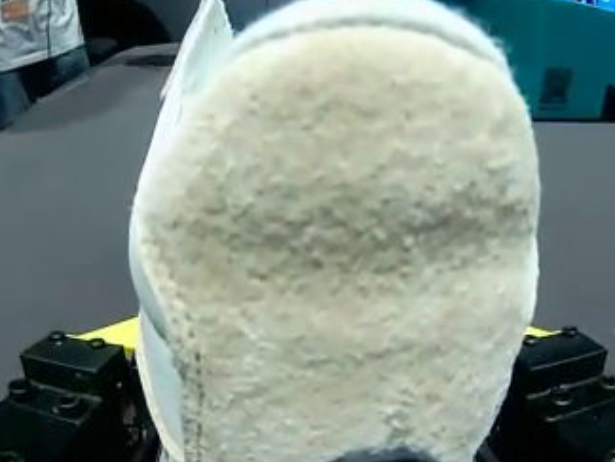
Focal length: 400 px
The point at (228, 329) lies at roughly five centimetres from the camera.
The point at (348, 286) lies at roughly five centimetres from the camera.
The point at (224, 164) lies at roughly five centimetres from the camera.
